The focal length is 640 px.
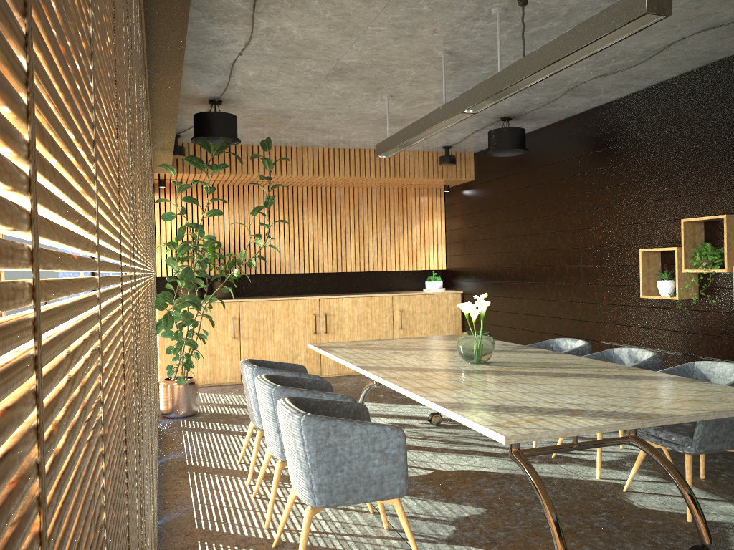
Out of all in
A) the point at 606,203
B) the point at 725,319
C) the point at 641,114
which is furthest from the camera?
the point at 606,203

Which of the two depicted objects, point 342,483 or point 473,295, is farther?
point 473,295

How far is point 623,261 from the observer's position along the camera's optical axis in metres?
6.95

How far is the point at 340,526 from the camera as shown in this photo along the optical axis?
13.7 ft

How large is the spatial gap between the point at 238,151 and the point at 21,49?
9027mm

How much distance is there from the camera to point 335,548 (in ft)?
12.6

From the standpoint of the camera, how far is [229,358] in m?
9.50

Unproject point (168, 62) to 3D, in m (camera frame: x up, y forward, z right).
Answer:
(1.39, 4.15, -1.30)

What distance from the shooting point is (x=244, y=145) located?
356 inches

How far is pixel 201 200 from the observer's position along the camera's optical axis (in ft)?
32.7

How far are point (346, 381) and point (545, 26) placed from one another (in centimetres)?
611

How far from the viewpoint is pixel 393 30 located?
4823 mm

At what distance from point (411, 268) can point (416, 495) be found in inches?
260

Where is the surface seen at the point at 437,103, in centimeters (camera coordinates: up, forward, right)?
(189, 701, 78)

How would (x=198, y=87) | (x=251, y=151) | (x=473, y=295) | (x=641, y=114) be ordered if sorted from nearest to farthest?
(x=198, y=87) → (x=641, y=114) → (x=251, y=151) → (x=473, y=295)

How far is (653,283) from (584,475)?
91.4 inches

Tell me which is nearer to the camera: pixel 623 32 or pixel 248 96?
pixel 623 32

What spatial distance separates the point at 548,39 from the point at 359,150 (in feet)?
15.7

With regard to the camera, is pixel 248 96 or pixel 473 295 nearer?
pixel 248 96

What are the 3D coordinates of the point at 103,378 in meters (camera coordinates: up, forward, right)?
(-0.10, 0.63, -0.26)

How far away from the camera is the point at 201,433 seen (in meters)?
6.66

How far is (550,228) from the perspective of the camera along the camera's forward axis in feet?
27.0

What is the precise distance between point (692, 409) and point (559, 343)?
127 inches
